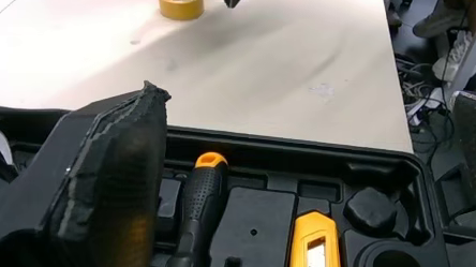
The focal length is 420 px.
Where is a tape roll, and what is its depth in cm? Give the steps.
Pixel: (181, 0)
Edge pixels: (159, 1), (203, 1)
Size in the image = 203 - 159 = 44 px
Physical size: about 4.5 cm
Depth = focal length * physical size / size in the image = 420 * 4.5 / 44 = 43.0 cm
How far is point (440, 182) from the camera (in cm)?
25.0
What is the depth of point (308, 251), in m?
0.227
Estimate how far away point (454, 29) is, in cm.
136.2
